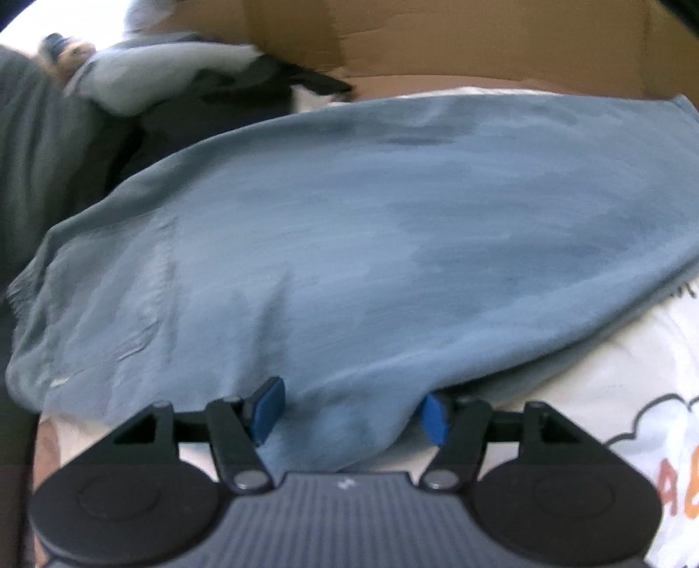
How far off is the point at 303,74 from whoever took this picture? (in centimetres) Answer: The point at 303,74 sits about 42.9 centimetres away.
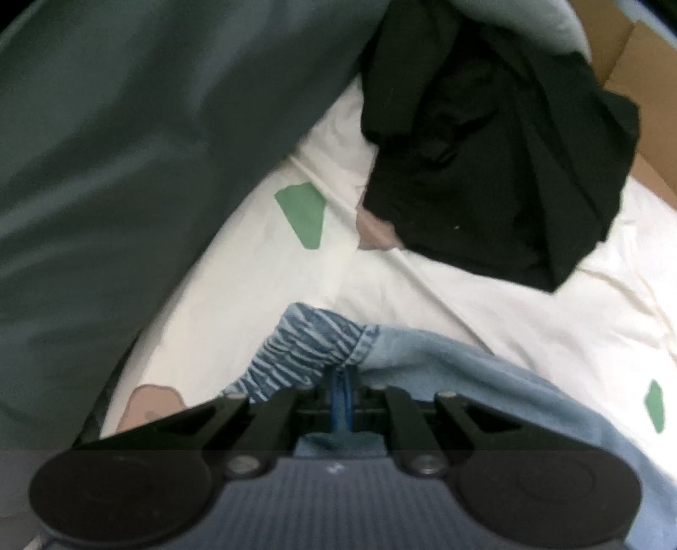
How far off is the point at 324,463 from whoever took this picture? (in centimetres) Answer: The point at 324,463 sits about 5.8 centimetres away.
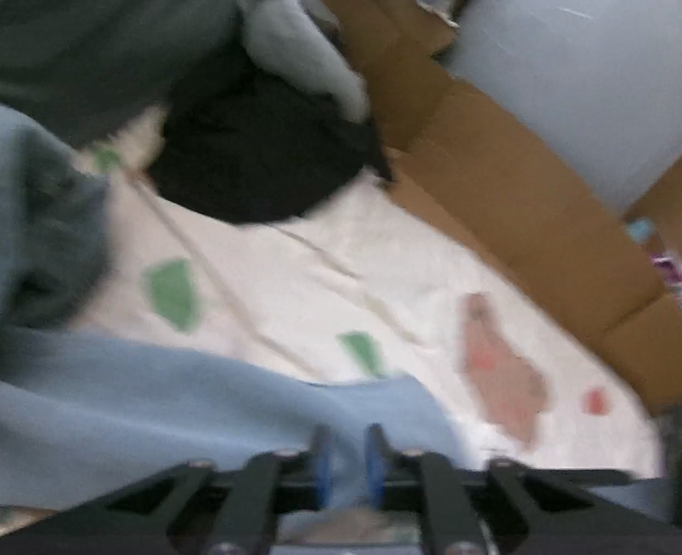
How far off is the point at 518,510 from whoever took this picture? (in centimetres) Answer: The point at 518,510 sits about 6.3 centimetres away.
